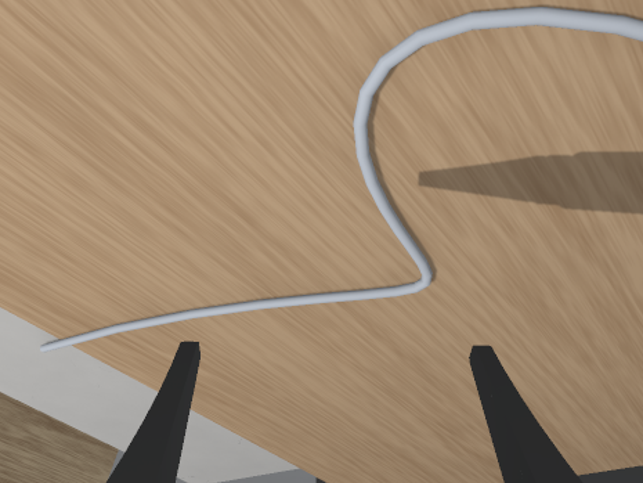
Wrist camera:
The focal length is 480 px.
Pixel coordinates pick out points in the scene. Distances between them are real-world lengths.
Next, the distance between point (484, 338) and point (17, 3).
28.5 cm.
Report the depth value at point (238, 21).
17.6 cm.
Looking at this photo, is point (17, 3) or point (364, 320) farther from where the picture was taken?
Point (364, 320).
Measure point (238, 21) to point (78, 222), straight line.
14.5 cm.
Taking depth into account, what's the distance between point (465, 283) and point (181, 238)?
15.5 cm.
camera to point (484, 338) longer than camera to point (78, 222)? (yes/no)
Yes.
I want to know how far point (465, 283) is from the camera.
26.5 cm.
